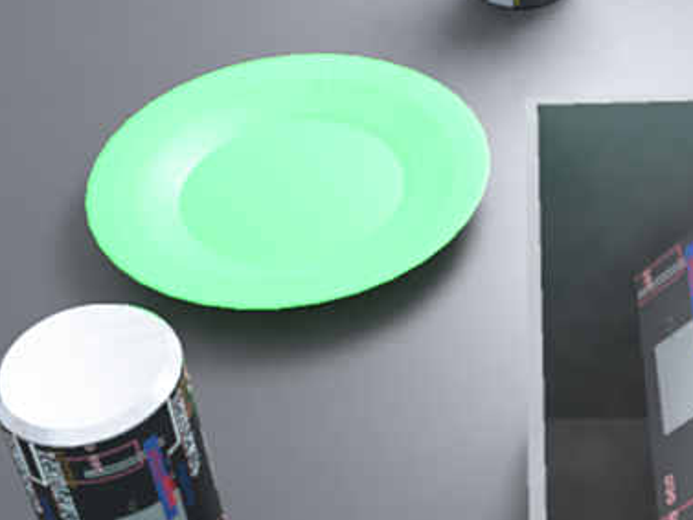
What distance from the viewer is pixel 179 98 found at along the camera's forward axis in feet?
2.519

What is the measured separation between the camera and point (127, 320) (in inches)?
18.97

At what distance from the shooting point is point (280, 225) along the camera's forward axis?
69.6cm

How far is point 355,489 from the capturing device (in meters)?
0.569

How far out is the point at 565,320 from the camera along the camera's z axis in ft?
1.781
